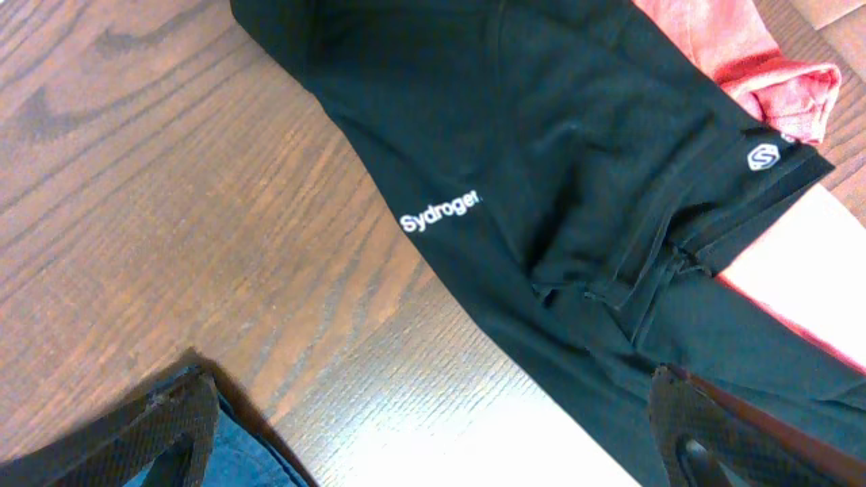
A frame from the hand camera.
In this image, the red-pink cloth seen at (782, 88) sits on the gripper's right.
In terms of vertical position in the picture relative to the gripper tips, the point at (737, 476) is further down.
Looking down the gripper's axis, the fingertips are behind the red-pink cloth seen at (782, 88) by 24 centimeters.
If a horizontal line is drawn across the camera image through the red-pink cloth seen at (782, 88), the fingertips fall below it.
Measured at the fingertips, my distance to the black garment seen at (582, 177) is 24 centimeters.
